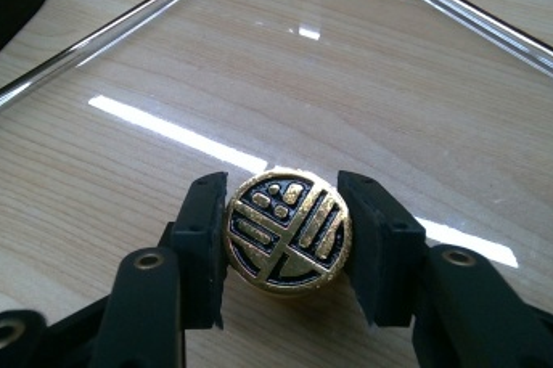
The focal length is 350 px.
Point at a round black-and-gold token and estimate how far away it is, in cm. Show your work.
Location: (286, 237)
Opposite edges: (225, 231), (351, 231)
Size in pixels = 351 − 225 = 126 px
True size ≈ 3.0 cm
Depth = focal length × true size / size in pixels = 350 × 3.0 / 126 = 8.3 cm
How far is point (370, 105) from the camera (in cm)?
13.6
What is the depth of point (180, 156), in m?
0.133
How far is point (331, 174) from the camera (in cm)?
12.6
